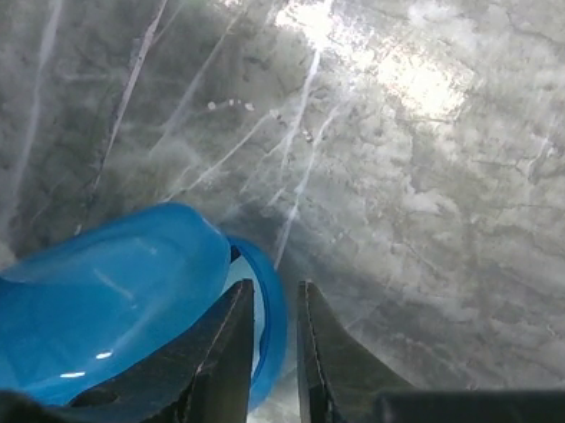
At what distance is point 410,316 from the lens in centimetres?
15.6

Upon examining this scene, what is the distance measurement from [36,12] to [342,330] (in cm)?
16.5

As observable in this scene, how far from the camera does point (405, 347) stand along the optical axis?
0.158 meters

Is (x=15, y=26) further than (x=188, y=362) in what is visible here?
Yes

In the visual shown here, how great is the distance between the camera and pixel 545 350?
0.142 metres

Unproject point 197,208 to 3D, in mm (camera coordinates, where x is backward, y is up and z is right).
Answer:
(-182, 1, -27)

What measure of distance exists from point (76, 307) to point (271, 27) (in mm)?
94

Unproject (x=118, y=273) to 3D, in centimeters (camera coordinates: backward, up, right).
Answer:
(-14.6, -1.6, -4.2)

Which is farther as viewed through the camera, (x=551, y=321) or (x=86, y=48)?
(x=86, y=48)

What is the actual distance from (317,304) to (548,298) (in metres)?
0.063

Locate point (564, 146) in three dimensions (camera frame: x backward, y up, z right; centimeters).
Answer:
(-13.5, 1.6, 6.8)

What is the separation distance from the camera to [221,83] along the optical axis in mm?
173

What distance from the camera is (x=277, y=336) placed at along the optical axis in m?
0.159

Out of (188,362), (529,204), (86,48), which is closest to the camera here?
(188,362)

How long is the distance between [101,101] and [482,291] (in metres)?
0.137

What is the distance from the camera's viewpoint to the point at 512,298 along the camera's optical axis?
144 millimetres

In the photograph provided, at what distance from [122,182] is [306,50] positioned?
0.258 feet

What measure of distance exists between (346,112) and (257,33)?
0.118 feet

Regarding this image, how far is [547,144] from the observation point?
13.6 cm

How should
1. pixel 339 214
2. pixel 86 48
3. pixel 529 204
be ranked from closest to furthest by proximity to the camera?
pixel 529 204
pixel 339 214
pixel 86 48

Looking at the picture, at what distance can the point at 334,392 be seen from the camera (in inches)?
2.99

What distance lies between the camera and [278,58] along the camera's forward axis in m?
0.164

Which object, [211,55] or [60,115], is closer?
[211,55]
